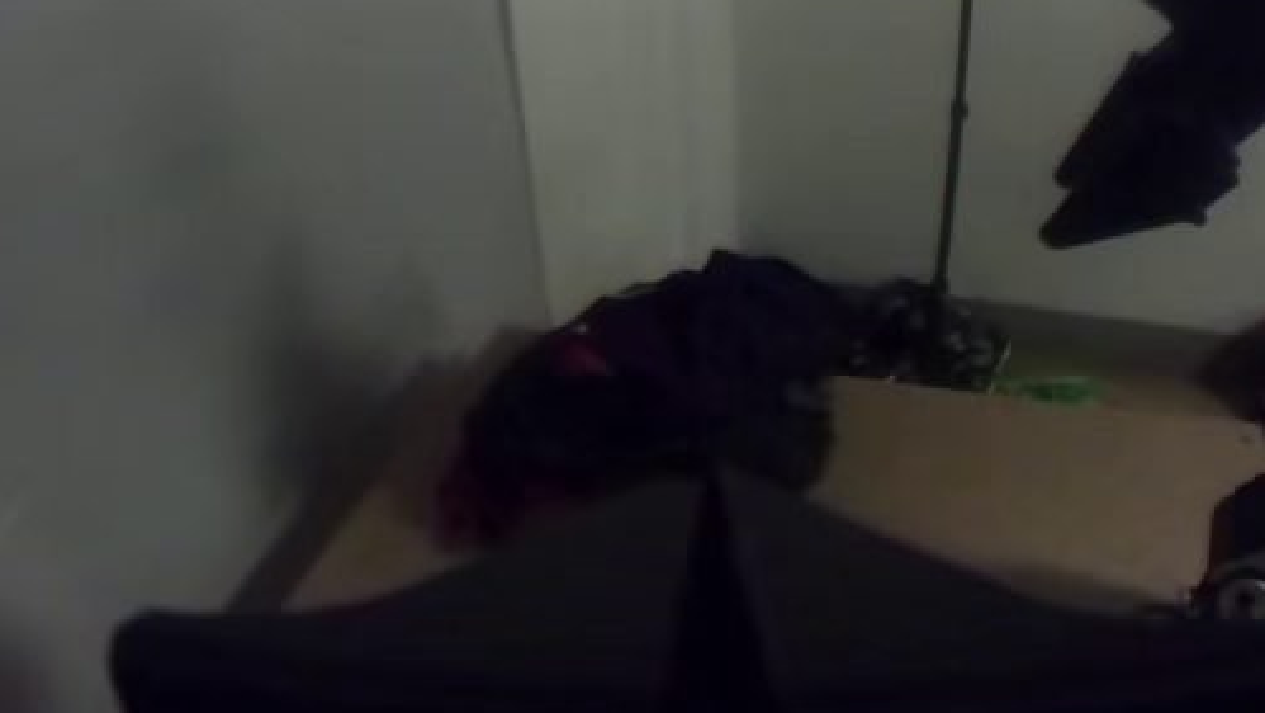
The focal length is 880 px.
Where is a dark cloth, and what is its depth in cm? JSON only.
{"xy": [670, 389], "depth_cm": 62.2}
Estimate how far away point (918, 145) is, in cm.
196.1
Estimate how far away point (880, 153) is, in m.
2.00
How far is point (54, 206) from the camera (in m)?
0.47
